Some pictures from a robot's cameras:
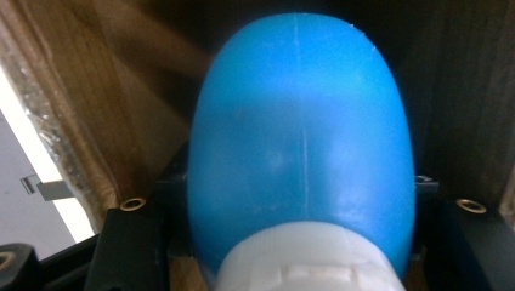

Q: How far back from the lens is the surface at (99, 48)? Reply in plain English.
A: 2.7 in or so.
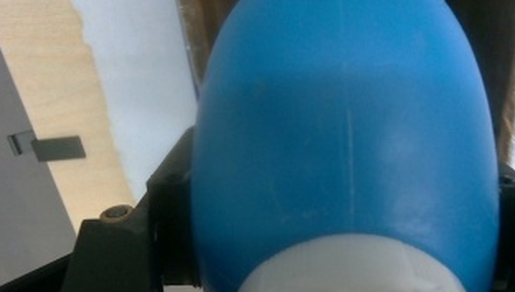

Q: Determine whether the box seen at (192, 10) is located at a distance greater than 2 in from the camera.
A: yes
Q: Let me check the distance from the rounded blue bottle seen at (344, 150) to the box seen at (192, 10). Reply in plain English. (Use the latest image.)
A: They're about 2.5 in apart.
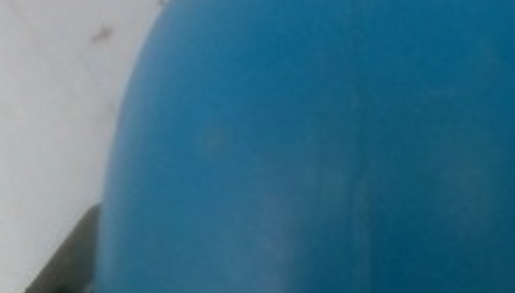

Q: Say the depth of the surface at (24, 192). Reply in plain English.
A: 8.9 in from the camera.
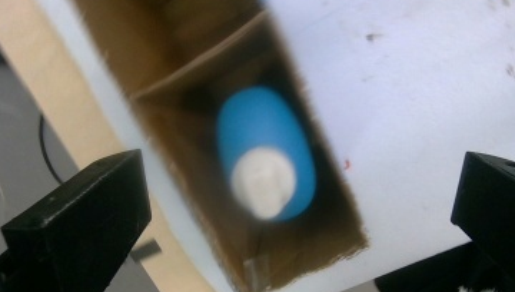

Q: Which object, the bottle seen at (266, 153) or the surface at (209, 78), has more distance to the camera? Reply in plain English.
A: The surface at (209, 78), I'd say.
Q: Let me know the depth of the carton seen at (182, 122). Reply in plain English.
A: The depth is 9.5 in.
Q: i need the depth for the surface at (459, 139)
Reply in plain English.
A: 12.7 in or so.
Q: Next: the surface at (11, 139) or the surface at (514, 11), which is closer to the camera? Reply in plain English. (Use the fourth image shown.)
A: the surface at (514, 11)
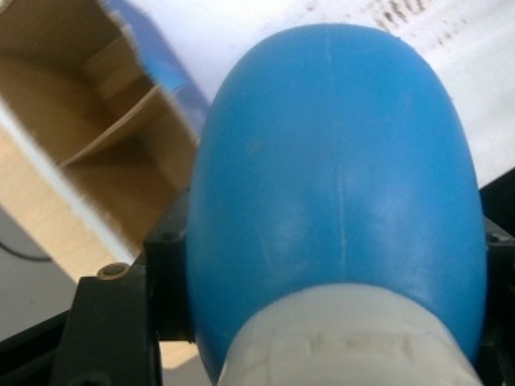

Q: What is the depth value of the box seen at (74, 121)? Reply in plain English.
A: Looks like 12.6 in.
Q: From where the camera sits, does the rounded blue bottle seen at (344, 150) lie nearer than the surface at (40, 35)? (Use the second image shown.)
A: yes
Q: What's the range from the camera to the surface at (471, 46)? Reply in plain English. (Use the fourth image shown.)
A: Around 11.9 in.
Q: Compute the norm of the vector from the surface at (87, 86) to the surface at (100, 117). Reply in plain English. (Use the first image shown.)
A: Looks like 0.3 in.
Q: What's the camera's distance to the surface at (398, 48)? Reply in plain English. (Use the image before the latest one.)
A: It's roughly 12.3 in from the lens.
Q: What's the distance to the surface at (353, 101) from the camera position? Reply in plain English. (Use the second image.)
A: The depth is 2.5 in.
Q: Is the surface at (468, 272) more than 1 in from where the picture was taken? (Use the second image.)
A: yes
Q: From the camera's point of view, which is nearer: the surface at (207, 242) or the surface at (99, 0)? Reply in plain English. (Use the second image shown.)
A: I'd say the surface at (207, 242).
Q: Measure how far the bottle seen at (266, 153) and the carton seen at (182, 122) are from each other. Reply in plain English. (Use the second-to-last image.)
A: It comes to 4.2 in.
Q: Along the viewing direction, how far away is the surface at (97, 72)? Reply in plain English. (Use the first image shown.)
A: Somewhere near 2.7 in.
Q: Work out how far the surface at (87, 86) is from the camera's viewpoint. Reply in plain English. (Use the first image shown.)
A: It's 2.5 in away.
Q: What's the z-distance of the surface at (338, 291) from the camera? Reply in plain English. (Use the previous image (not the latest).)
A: 14.8 in or so.
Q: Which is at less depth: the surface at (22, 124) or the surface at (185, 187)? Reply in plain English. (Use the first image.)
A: The closer one is the surface at (185, 187).
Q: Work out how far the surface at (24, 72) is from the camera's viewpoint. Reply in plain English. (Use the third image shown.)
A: 8.4 in from the camera.
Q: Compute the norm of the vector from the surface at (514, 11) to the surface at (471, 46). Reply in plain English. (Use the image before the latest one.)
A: Estimated: 1.9 in.
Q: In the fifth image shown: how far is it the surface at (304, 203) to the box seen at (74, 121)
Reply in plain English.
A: About 12.4 in, straight-line.
